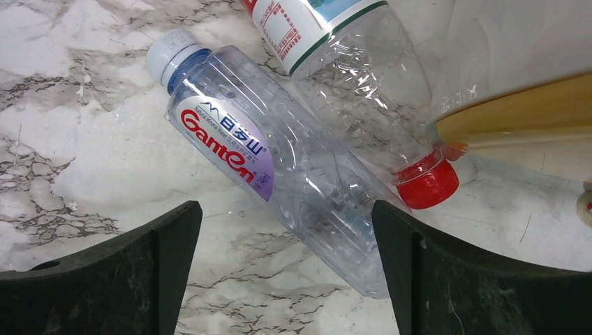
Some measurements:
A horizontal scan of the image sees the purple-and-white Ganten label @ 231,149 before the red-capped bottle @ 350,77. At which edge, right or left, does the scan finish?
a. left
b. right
b
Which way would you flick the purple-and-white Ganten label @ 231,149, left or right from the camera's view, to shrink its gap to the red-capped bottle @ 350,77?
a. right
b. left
a
